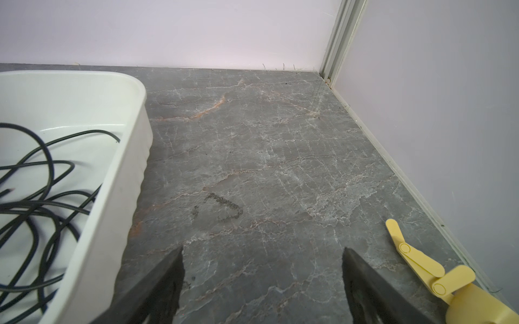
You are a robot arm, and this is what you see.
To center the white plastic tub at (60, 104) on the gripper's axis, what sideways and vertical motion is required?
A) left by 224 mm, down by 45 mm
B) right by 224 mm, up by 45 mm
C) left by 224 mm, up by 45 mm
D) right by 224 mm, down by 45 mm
C
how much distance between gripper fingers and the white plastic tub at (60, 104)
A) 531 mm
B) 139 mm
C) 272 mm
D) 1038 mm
C
